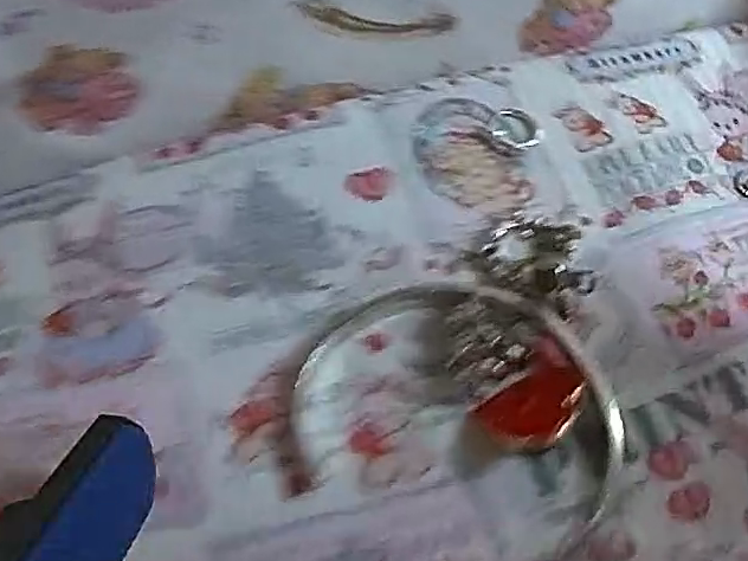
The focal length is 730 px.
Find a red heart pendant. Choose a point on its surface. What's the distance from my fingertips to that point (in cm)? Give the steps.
Where the fingertips would meet: pixel (451, 403), depth ≈ 13.1 cm
Red heart pendant: pixel (533, 408), depth ≈ 14.7 cm
Ahead = object depth - fingertip depth = 14.7 - 13.1 = 1.6 cm
Right of the fingertips ≈ 1.7 cm
Down from the fingertips ≈ 0.6 cm
Distance = sqrt(ahead^2 + right^2 + down^2) = sqrt(1.6^2 + 1.7^2 + 0.6^2) = 2.4 cm
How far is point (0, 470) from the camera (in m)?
0.126
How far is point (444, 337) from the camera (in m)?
0.156
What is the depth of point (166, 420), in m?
0.139
